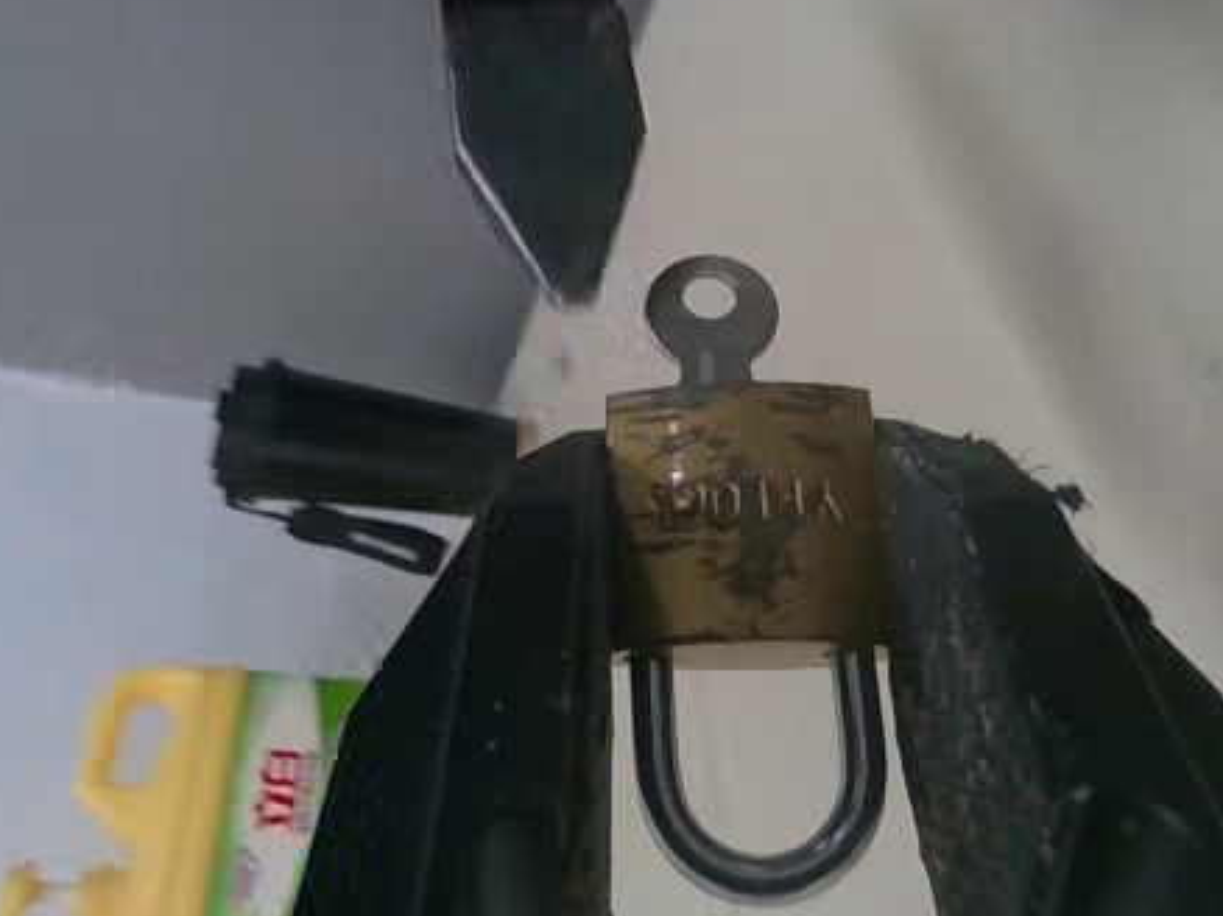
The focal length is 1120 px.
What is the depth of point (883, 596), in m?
0.087
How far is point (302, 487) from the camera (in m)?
0.604
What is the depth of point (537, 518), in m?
0.079
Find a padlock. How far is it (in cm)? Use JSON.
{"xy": [746, 490], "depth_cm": 9.0}
